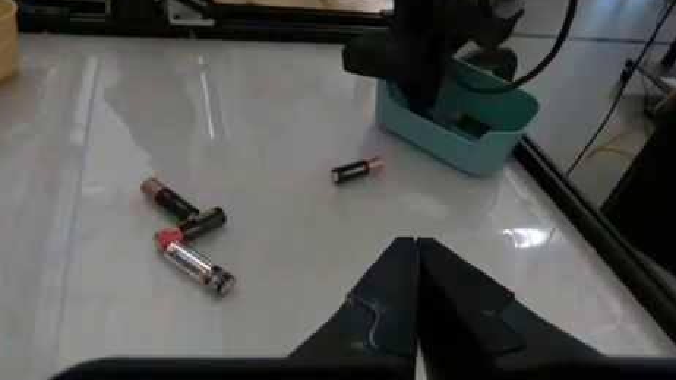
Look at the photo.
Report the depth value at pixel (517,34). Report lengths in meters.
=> It's 3.188 meters away.
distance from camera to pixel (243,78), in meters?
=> 0.522 meters from the camera.
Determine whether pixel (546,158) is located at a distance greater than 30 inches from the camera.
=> No.
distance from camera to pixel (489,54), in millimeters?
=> Roughly 581 millimeters.
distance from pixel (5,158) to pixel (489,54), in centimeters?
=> Just about 51.1 centimeters.
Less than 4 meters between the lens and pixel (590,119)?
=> Yes.
